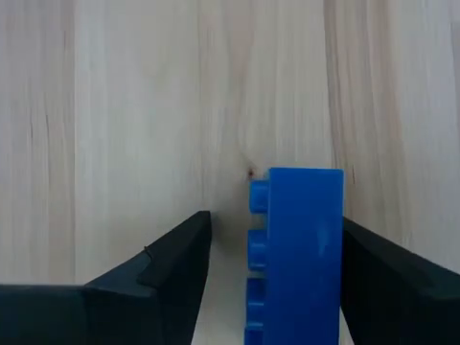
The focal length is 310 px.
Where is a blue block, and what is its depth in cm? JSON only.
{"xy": [293, 248], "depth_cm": 8.2}
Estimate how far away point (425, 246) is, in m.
0.108
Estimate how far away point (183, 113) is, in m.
0.112
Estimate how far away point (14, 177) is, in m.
0.113
